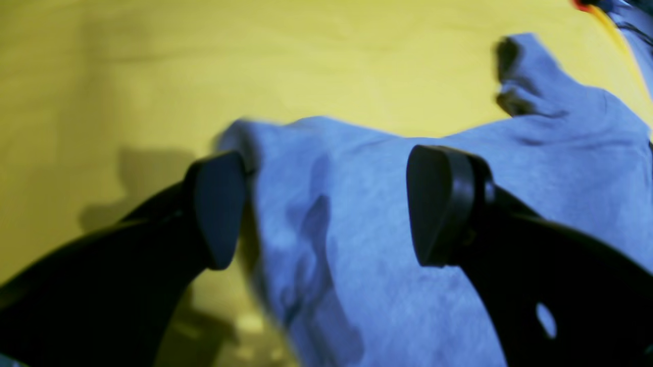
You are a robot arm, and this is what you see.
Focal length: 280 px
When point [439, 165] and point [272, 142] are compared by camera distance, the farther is point [272, 142].
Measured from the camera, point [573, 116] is 349 mm away.
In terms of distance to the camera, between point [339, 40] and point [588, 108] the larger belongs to point [588, 108].
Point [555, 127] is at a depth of 341 mm.
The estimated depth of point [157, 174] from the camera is 191 mm.
